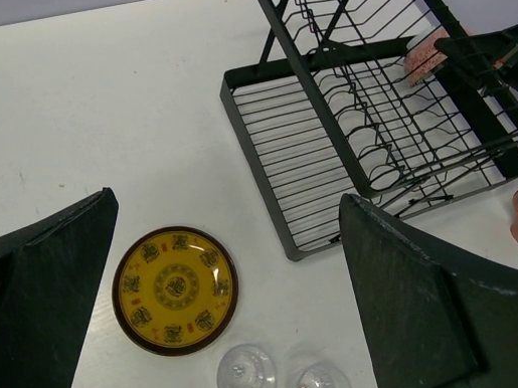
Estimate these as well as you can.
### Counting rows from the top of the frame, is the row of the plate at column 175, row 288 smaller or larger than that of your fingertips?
The row number is larger for the plate at column 175, row 288.

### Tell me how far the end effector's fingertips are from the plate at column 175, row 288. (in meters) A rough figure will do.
About 0.38 meters from the plate at column 175, row 288.

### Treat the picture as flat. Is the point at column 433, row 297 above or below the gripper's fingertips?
In the picture, the point at column 433, row 297 is below the gripper's fingertips.

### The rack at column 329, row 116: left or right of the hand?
Right.

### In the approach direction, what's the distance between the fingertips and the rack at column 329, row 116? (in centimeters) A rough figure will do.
It's 17 centimeters.

